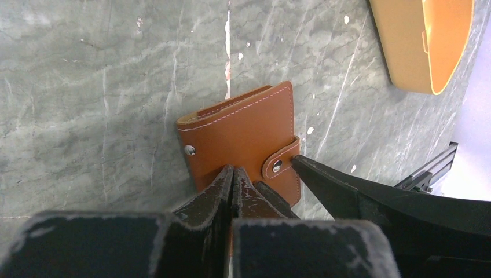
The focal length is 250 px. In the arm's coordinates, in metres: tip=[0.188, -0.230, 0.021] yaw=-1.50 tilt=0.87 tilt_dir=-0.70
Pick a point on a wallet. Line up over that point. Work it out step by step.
Wallet: pixel (237, 133)
Where the gripper would land: (218, 161)
Gap right in the picture ~ 0.004 m
Gap up in the picture ~ 0.022 m
Picture right, in the arm's axes = (cos(yaw), sin(yaw)) = (cos(-1.50), sin(-1.50)) = (0.071, -0.997)
Picture up, in the arm's axes = (-sin(yaw), cos(yaw)) = (0.997, 0.071)
Move = gap right * picture right + gap up * picture up = 0.004 * (0.071, -0.997) + 0.022 * (0.997, 0.071) = (0.022, -0.002) m
Goal = tip + move = (0.188, -0.230) + (0.022, -0.002) = (0.210, -0.232) m
Distance to move = sqrt(0.022**2 + (-0.002)**2) = 0.022 m
Lined up already (within 0.02 m)? 0.022 >= 0.02, so no
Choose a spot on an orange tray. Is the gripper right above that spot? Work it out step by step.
Orange tray: pixel (423, 26)
Where the gripper would land: (218, 161)
Gap right in the picture ~ 0.162 m
Gap up in the picture ~ 0.090 m
Picture right, in the arm's axes = (cos(yaw), sin(yaw)) = (cos(-1.50), sin(-1.50)) = (0.071, -0.997)
Picture up, in the arm's axes = (-sin(yaw), cos(yaw)) = (0.997, 0.071)
Move = gap right * picture right + gap up * picture up = 0.162 * (0.071, -0.997) + 0.090 * (0.997, 0.071) = (0.101, -0.155) m
Goal = tip + move = (0.188, -0.230) + (0.101, -0.155) = (0.289, -0.385) m
Distance to move = sqrt(0.101**2 + (-0.155)**2) = 0.185 m
Lined up (within 0.02 m)? 0.185 >= 0.02, so no
